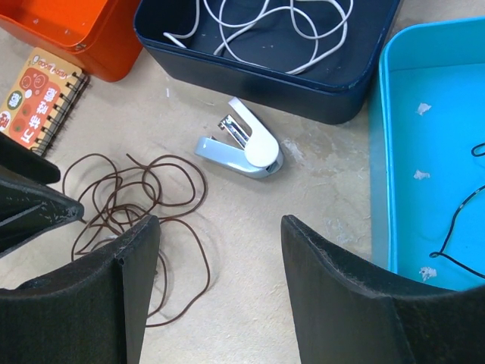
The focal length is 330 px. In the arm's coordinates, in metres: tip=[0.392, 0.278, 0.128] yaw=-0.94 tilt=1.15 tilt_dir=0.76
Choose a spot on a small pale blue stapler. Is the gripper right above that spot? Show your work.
Small pale blue stapler: pixel (255, 161)
Spot straight below the gripper: (263, 239)
Gap right in the picture: about 0.002 m
Gap up in the picture: about 0.055 m
Picture right, in the arm's axes = (cos(yaw), sin(yaw)) = (cos(-0.94), sin(-0.94)) = (0.590, -0.808)
Picture up, in the arm's axes = (-sin(yaw), cos(yaw)) = (0.808, 0.590)
Move = gap right * picture right + gap up * picture up = 0.002 * (0.590, -0.808) + 0.055 * (0.808, 0.590) = (0.046, 0.031) m
Target = tip + move = (0.392, 0.278) + (0.046, 0.031) = (0.438, 0.309) m
Distance to move = sqrt(0.046^2 + 0.031^2) = 0.055 m
Lined up (within 0.02 m)? 0.055 >= 0.02, so no
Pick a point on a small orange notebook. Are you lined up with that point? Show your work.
Small orange notebook: pixel (48, 87)
Spot straight below the gripper: (263, 239)
Gap right in the picture: about -0.212 m
Gap up in the picture: about 0.159 m
Picture right, in the arm's axes = (cos(yaw), sin(yaw)) = (cos(-0.94), sin(-0.94)) = (0.590, -0.808)
Picture up, in the arm's axes = (-sin(yaw), cos(yaw)) = (0.808, 0.590)
Move = gap right * picture right + gap up * picture up = -0.212 * (0.590, -0.808) + 0.159 * (0.808, 0.590) = (0.003, 0.265) m
Target = tip + move = (0.392, 0.278) + (0.003, 0.265) = (0.395, 0.543) m
Distance to move = sqrt(0.003^2 + 0.265^2) = 0.265 m
Lined up (within 0.02 m)? 0.265 >= 0.02, so no
